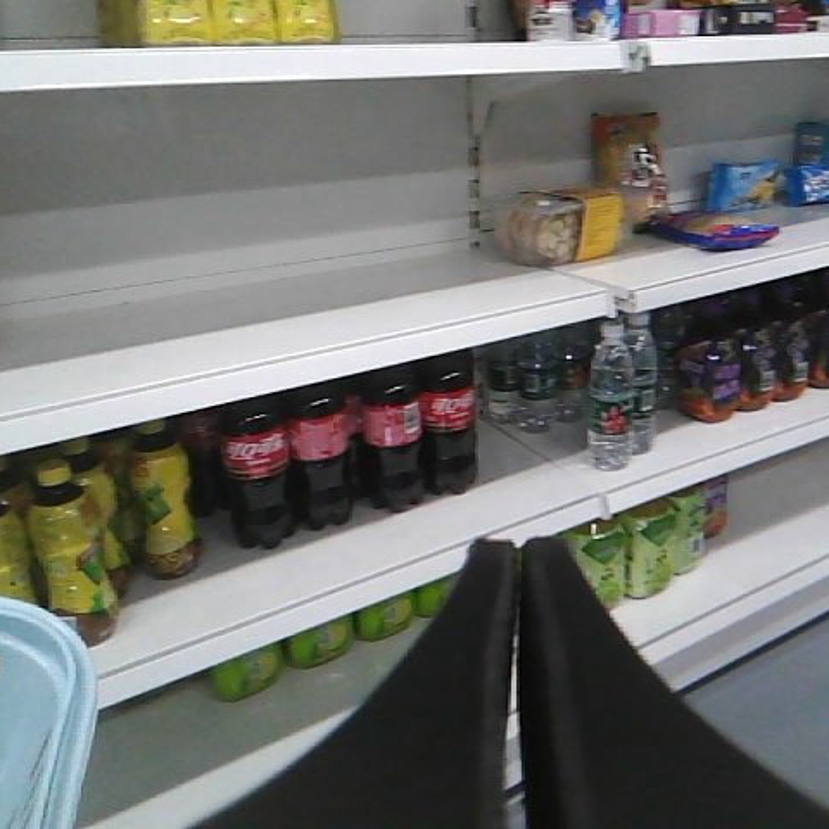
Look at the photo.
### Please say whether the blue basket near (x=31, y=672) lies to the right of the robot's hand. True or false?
False

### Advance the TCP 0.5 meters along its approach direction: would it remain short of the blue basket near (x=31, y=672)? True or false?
False

